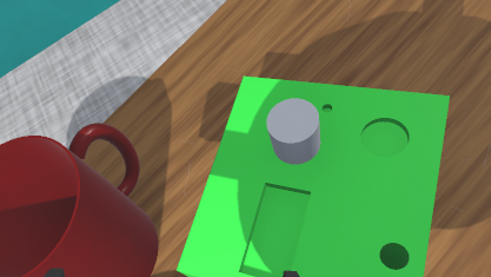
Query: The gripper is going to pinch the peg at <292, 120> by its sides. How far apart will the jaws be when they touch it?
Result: 0.026 m.
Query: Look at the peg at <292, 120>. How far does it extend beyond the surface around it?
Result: 0.024 m.
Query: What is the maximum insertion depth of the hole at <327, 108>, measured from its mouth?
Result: 0.004 m.
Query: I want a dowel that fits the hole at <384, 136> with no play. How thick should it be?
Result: 0.023 m.
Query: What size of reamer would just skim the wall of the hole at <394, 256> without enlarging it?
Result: 0.013 m.
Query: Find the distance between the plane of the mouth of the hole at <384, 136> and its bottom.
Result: 0.004 m.
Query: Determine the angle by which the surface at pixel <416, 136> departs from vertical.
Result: 90 deg.
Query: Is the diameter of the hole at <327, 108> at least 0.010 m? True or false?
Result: False.
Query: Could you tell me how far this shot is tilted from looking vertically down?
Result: 31 deg.
